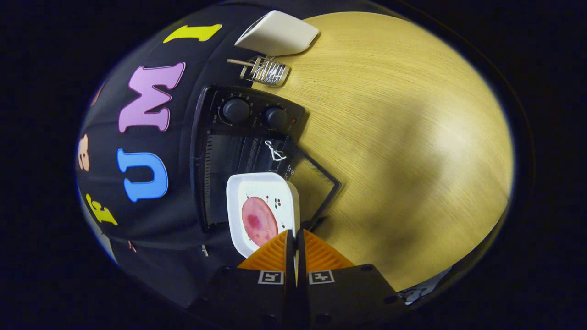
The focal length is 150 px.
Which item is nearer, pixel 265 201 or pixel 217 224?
pixel 265 201

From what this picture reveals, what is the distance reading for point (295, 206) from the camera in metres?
0.14

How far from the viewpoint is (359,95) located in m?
0.19

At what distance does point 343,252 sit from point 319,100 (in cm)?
32.6

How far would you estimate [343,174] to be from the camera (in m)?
0.23

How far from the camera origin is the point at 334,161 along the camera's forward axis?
23.6cm

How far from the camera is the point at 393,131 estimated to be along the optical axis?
165 mm

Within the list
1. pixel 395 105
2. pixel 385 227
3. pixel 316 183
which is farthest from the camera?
pixel 316 183

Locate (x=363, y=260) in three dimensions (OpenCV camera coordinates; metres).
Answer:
(0.118, 0.182, 0.201)

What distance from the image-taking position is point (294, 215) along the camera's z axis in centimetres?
14.1

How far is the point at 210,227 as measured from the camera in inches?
11.10

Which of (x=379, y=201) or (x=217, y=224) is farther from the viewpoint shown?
(x=217, y=224)

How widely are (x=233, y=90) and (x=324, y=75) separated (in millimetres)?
176

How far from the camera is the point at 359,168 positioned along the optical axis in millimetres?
207

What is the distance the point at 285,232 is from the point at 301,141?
0.20 metres

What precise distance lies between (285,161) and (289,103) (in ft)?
0.36

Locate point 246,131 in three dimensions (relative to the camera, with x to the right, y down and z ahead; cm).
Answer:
(-7.4, -6.7, 20.5)

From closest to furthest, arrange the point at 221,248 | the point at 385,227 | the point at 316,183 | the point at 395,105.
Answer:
the point at 395,105
the point at 385,227
the point at 316,183
the point at 221,248

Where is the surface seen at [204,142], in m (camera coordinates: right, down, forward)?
(-0.131, -0.046, 0.180)

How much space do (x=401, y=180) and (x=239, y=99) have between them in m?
0.24

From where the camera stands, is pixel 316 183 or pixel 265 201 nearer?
pixel 265 201

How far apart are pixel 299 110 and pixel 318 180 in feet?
0.47

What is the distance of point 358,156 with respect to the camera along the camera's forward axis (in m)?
0.21
